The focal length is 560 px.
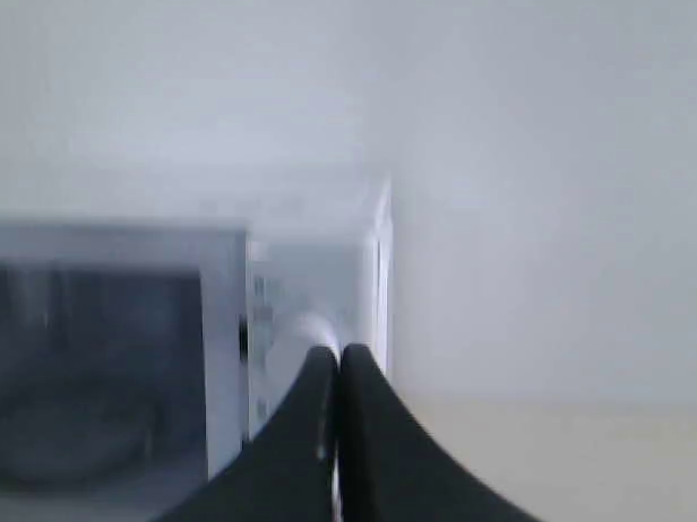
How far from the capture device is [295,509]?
0.207 feet

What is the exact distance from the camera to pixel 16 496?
447 mm

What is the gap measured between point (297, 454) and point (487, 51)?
595 millimetres

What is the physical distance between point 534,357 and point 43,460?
0.52m

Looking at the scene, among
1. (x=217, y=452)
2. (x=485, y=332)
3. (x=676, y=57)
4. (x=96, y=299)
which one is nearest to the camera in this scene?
(x=217, y=452)

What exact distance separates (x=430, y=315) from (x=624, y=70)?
34.2 cm

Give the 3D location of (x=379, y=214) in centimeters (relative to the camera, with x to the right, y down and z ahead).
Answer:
(2.2, -3.3, 39.3)

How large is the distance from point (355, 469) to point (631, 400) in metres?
0.69

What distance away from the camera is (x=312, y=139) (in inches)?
25.42

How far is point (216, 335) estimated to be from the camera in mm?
360

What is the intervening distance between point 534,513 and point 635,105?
0.42m

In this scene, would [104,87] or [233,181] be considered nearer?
[233,181]

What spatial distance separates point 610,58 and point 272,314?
18.32 inches

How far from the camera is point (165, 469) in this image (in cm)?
46.2

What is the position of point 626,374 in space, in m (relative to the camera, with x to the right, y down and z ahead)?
(0.326, 0.133, 0.672)

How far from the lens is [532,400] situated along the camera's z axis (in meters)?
0.69

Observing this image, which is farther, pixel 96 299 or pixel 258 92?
pixel 258 92

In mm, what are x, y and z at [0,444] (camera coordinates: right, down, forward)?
(-303, 160, 494)

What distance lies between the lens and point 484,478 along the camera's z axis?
543mm

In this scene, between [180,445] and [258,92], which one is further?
[258,92]

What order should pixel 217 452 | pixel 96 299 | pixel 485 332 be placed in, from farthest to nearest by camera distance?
1. pixel 485 332
2. pixel 96 299
3. pixel 217 452

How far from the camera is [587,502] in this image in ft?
1.68

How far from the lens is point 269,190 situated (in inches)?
19.25
